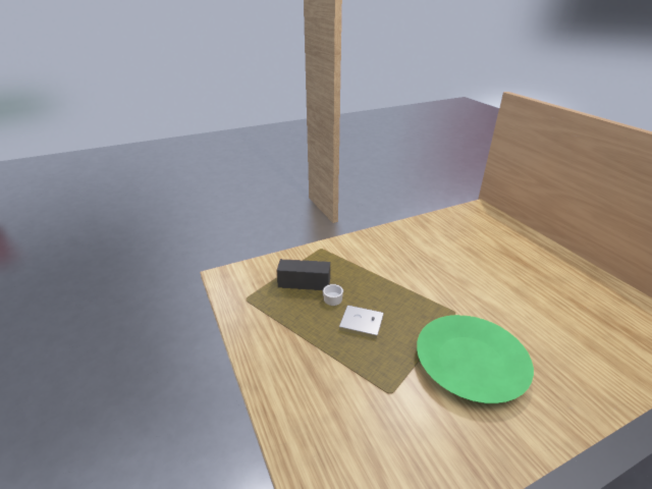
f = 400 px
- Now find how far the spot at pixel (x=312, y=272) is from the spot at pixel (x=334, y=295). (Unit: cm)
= 8.1
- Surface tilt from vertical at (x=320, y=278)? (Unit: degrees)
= 1
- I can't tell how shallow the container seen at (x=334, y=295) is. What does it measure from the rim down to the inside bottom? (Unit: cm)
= 2.3
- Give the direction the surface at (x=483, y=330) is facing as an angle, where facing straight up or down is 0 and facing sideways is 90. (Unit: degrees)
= 25
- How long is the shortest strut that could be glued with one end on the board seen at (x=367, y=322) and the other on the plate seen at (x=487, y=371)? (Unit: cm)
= 8.7
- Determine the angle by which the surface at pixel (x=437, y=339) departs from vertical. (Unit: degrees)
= 68
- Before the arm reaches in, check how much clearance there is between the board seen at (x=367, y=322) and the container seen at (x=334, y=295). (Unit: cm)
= 2.6
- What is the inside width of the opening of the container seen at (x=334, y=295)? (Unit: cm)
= 4.3
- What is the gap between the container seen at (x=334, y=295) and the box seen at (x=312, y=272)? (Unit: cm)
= 0.9
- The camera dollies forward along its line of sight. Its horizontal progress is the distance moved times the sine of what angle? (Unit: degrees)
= 56
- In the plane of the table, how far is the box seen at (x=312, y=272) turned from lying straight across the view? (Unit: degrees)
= 6
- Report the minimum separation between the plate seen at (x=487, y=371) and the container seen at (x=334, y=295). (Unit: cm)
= 20.6
